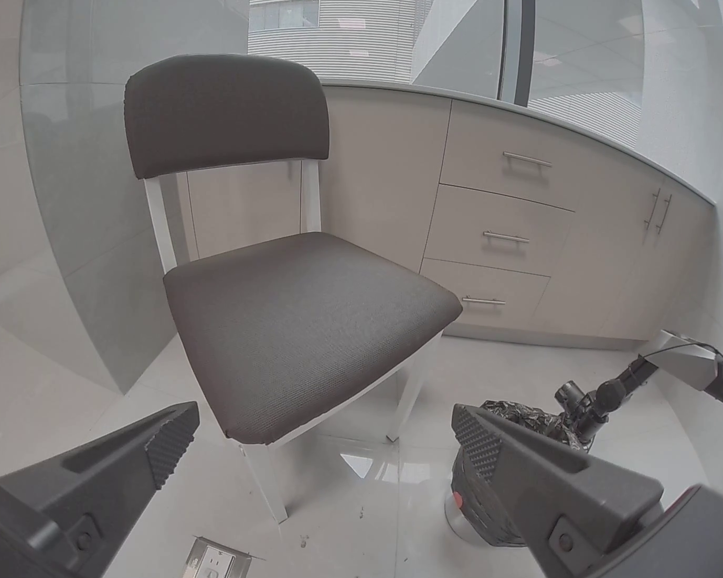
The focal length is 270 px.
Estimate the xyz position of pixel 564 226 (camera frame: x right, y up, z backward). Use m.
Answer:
(0.633, 0.181, -0.734)

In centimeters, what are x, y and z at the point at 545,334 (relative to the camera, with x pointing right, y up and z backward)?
(76.7, -19.2, -102.5)

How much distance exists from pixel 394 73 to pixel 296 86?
0.834 m

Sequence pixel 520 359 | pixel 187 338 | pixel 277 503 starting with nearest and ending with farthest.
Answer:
pixel 187 338 < pixel 277 503 < pixel 520 359

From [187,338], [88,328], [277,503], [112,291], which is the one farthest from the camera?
[112,291]

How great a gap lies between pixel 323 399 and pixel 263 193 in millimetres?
665

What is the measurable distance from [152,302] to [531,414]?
3.358ft

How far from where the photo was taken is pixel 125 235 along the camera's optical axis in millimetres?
531

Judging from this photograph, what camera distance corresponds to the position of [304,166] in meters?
0.574

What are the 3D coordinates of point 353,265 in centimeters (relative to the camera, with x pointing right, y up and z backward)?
(-1.3, 4.1, -47.0)

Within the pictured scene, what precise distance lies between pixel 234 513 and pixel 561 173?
1170 mm

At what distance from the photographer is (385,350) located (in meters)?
0.308

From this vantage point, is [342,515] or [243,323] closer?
[243,323]

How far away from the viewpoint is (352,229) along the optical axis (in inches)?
30.91

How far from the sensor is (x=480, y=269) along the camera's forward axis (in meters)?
0.831

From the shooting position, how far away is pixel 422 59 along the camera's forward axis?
94.0 centimetres

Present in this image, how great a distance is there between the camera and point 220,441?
0.567m

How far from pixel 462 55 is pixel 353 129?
799mm

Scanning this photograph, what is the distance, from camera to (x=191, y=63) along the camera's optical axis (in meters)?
0.290

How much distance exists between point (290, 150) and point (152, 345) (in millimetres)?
737

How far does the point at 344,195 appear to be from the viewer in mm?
731

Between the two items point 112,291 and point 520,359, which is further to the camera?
point 520,359

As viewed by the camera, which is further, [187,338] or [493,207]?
[493,207]
